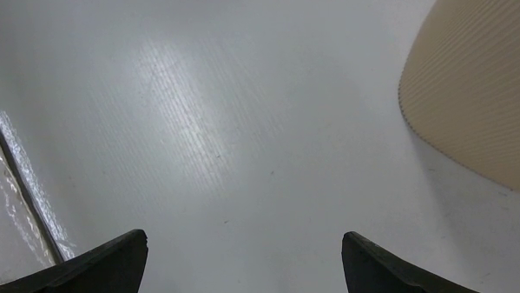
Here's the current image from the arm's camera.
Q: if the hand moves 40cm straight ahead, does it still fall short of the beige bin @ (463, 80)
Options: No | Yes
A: No
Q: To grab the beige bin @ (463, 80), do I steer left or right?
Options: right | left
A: right
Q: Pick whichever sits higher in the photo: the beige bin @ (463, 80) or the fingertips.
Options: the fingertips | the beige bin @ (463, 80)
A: the beige bin @ (463, 80)
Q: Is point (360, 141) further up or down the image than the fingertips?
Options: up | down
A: up
